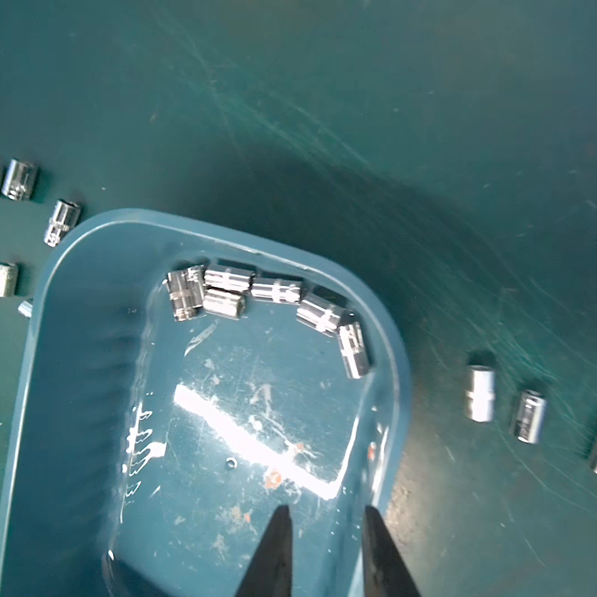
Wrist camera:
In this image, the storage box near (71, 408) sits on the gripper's left.
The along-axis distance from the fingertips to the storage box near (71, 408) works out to 8.8 centimetres.
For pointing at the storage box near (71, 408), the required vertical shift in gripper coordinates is down.
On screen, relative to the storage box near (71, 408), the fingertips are lower.
